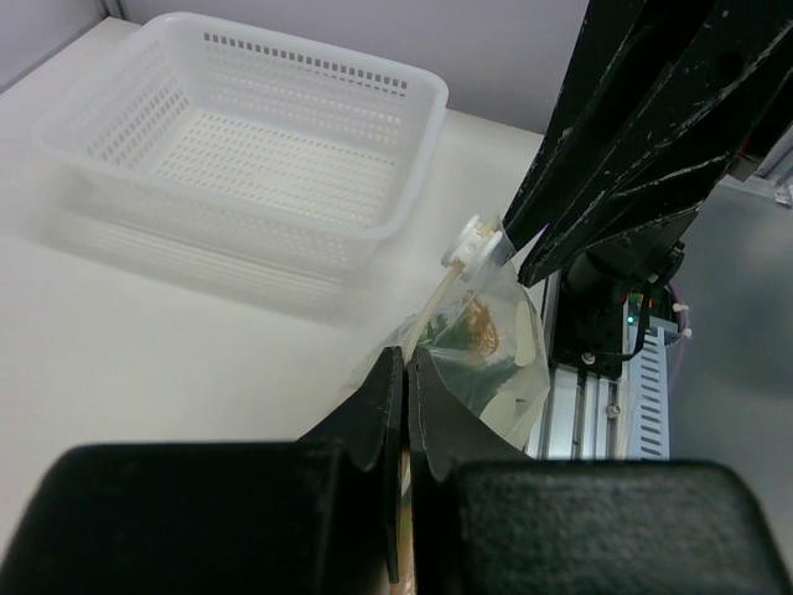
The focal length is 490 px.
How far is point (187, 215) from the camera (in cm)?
45.1
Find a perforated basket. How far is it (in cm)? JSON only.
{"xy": [229, 136], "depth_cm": 59.8}
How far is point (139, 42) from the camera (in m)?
0.523
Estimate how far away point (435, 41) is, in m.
0.656
